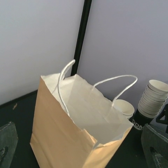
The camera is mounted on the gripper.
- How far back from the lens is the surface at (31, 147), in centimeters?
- The camera is 44.6 centimeters from the surface at (31, 147).
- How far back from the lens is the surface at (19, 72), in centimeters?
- The camera is 61.2 centimeters from the surface at (19, 72).
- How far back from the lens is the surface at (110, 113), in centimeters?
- The camera is 33.5 centimeters from the surface at (110, 113).
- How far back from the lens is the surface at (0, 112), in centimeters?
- The camera is 55.6 centimeters from the surface at (0, 112).
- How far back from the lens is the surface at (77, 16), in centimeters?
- The camera is 74.2 centimeters from the surface at (77, 16).
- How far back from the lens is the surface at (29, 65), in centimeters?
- The camera is 64.2 centimeters from the surface at (29, 65).
